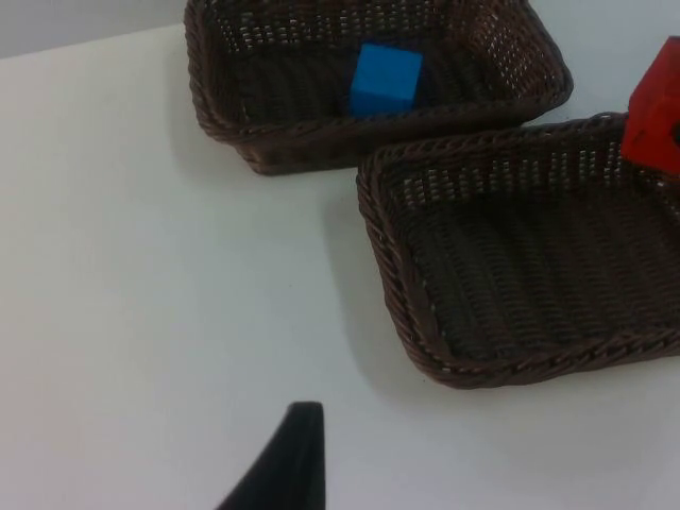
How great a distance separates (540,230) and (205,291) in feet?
0.83

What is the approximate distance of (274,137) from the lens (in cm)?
46.7

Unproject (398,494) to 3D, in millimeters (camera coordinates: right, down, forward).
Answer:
(33, 135, 390)

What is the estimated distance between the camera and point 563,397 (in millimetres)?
430

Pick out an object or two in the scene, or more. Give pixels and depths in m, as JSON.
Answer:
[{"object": "blue cube", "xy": [385, 77], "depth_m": 0.507}, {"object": "red cube", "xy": [655, 105], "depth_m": 0.342}]

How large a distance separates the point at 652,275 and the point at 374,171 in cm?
21.5

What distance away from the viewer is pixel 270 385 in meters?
0.43

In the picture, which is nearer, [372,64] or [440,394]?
[440,394]

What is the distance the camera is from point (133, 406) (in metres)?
0.42

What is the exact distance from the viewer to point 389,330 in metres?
0.45

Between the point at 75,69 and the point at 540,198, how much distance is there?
16.79 inches

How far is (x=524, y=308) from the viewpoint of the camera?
0.45 metres

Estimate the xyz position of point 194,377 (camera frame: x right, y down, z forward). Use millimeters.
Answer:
(-98, 73, 429)

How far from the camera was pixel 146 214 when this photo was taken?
506 millimetres

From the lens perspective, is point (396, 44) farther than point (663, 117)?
Yes

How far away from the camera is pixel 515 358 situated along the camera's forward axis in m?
0.38

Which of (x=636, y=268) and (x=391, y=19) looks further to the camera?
(x=391, y=19)

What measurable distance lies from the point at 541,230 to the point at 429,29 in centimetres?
23.9
